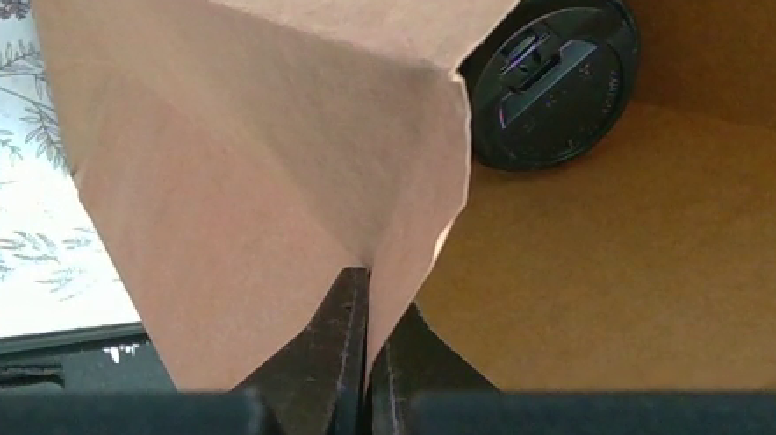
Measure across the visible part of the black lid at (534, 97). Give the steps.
Real size ≈ 8.4 cm
Endpoints: (478, 158), (622, 5)
Apparent size = √((622 − 478)² + (158 − 5)²) = 210 px
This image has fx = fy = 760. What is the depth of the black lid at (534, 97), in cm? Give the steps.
Distance = focal length × real size ÷ apparent size = 760 × 8.4 ÷ 210 = 30.4 cm
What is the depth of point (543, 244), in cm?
28.4
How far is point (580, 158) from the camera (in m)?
0.33
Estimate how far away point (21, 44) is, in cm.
33.5
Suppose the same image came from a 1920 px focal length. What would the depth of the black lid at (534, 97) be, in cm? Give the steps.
Distance = focal length × real size ÷ apparent size = 1920 × 8.4 ÷ 210 = 76.8 cm
